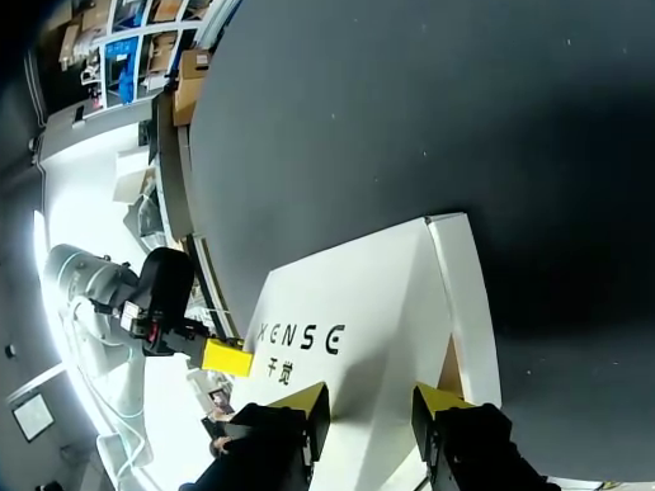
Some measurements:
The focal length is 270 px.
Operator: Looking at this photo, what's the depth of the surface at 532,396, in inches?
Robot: 4.5 in
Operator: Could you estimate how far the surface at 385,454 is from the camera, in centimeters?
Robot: 9.2 cm
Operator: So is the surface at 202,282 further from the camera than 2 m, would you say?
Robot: Nope
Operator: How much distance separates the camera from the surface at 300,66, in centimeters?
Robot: 22.7 cm
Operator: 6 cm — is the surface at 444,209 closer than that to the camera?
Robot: Nope
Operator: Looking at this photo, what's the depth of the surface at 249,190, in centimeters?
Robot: 37.8 cm
